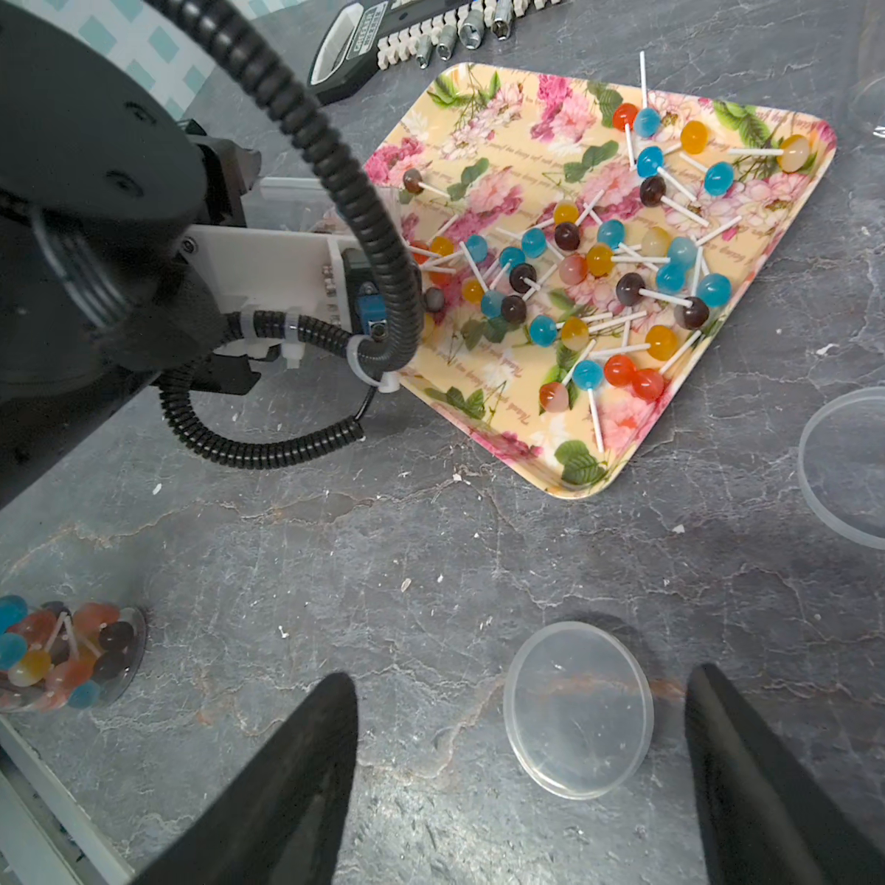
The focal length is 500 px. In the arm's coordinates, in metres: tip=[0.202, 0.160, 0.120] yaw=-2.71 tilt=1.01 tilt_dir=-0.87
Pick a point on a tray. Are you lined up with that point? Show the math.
Tray: pixel (509, 429)
Going straight down, the gripper lands at: (631, 715)
Offset right in the image ≈ -0.048 m
Offset up in the image ≈ 0.118 m
Image right, in the arm's axes = (cos(yaw), sin(yaw)) = (cos(-2.71), sin(-2.71)) = (-0.908, -0.418)
Image up, in the arm's axes = (-sin(yaw), cos(yaw)) = (0.418, -0.908)
Move = offset right × image right + offset up × image up = -0.048 × (-0.908, -0.418) + 0.118 × (0.418, -0.908) = (0.093, -0.087) m
Goal = tip + move = (0.202, 0.160) + (0.093, -0.087) = (0.295, 0.073) m
Distance to move = √(0.093² + (-0.087)²) = 0.127 m
Lined up (within 0.02 m)? 0.127 ≥ 0.02, so no
